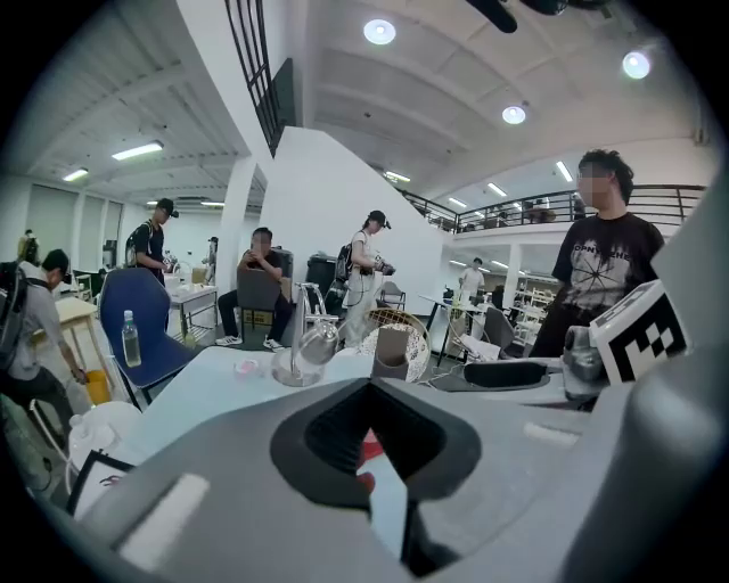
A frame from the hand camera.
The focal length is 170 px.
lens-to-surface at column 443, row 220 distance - 5.08 m.
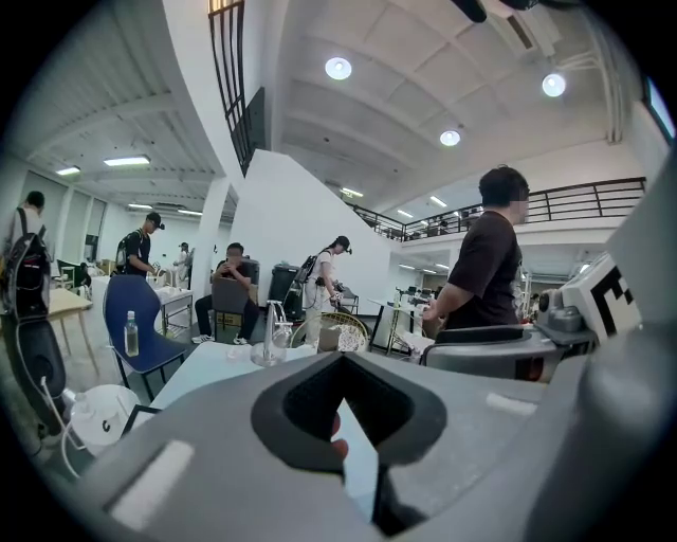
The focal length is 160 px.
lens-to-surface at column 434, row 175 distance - 4.53 m.
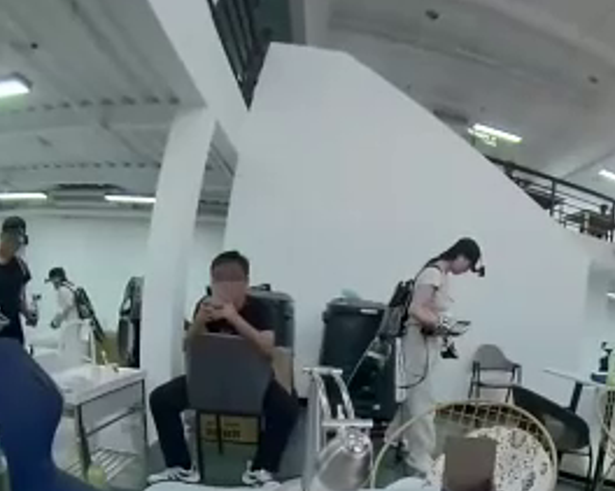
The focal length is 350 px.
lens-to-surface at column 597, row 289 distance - 4.69 m.
